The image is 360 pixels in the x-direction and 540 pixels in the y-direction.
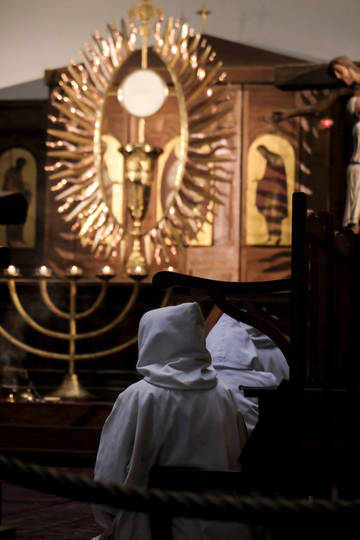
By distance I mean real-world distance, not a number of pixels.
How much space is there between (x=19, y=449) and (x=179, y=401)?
4554 mm

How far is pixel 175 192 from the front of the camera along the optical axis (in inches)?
480

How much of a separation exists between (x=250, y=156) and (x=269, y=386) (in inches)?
330

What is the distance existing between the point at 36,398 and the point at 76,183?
11.8 ft

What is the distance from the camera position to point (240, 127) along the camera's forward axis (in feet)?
41.6

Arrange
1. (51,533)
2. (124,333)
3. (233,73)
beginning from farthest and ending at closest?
(233,73)
(124,333)
(51,533)

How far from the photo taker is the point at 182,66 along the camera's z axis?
12.4m

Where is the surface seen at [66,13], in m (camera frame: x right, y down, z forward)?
(-1.11, -2.51, 14.10)

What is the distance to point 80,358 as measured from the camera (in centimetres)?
971

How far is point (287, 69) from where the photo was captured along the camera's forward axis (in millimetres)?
12398

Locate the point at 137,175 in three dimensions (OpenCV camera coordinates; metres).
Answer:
(-0.35, -0.78, 11.86)

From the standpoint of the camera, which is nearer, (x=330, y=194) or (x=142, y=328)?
(x=142, y=328)

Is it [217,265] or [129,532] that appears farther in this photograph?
[217,265]

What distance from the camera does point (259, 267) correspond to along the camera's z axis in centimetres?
1262

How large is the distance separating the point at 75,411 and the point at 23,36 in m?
6.50

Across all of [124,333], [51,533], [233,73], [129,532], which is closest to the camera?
[129,532]

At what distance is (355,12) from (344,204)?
1.95m

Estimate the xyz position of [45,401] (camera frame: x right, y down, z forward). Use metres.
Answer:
(-0.83, 0.81, 8.89)

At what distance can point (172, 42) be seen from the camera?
12.5m

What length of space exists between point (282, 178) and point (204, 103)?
3.19ft

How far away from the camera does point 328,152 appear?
1241 cm

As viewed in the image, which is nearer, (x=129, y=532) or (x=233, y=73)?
(x=129, y=532)

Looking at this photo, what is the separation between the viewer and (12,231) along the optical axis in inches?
532
